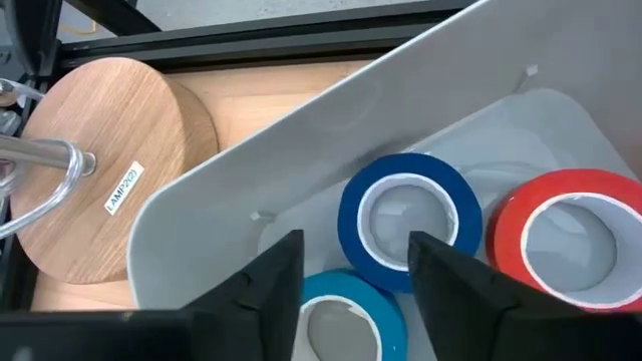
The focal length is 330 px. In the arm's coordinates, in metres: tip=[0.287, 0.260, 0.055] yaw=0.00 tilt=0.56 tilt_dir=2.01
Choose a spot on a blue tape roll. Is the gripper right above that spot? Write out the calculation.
Blue tape roll: pixel (419, 166)
Where the gripper would land: (366, 239)
Gap right in the image ≈ 0.023 m
Gap up in the image ≈ 0.030 m
Image right, in the arm's axes = (cos(yaw), sin(yaw)) = (cos(0.00), sin(0.00)) = (1.000, 0.000)
Image up, in the arm's axes = (-sin(yaw), cos(yaw)) = (0.000, 1.000)
Move = gap right × image right + gap up × image up = 0.023 × (1.000, 0.000) + 0.030 × (0.000, 1.000) = (0.023, 0.030) m
Goal = tip + move = (0.287, 0.260) + (0.023, 0.030) = (0.310, 0.290) m
Distance to move = √(0.023² + 0.030²) = 0.038 m
Lined up (within 0.02 m)? 0.038 ≥ 0.02, so no
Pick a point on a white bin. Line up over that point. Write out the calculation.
White bin: pixel (457, 69)
Where the gripper would land: (366, 239)
Gap right in the image ≈ 0.037 m
Gap up in the image ≈ 0.058 m
Image right, in the arm's axes = (cos(yaw), sin(yaw)) = (cos(0.00), sin(0.00)) = (1.000, 0.000)
Image up, in the arm's axes = (-sin(yaw), cos(yaw)) = (0.000, 1.000)
Move = gap right × image right + gap up × image up = 0.037 × (1.000, 0.000) + 0.058 × (0.000, 1.000) = (0.037, 0.058) m
Goal = tip + move = (0.287, 0.260) + (0.037, 0.058) = (0.324, 0.318) m
Distance to move = √(0.037² + 0.058²) = 0.069 m
Already lined up (within 0.02 m)? 0.069 ≥ 0.02, so no
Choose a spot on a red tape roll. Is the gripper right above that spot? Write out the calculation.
Red tape roll: pixel (596, 190)
Where the gripper would land: (366, 239)
Gap right in the image ≈ 0.082 m
Gap up in the image ≈ 0.017 m
Image right, in the arm's axes = (cos(yaw), sin(yaw)) = (cos(0.00), sin(0.00)) = (1.000, 0.000)
Image up, in the arm's axes = (-sin(yaw), cos(yaw)) = (0.000, 1.000)
Move = gap right × image right + gap up × image up = 0.082 × (1.000, 0.000) + 0.017 × (0.000, 1.000) = (0.082, 0.017) m
Goal = tip + move = (0.287, 0.260) + (0.082, 0.017) = (0.369, 0.277) m
Distance to move = √(0.082² + 0.017²) = 0.084 m
Lined up (within 0.02 m)? 0.084 ≥ 0.02, so no
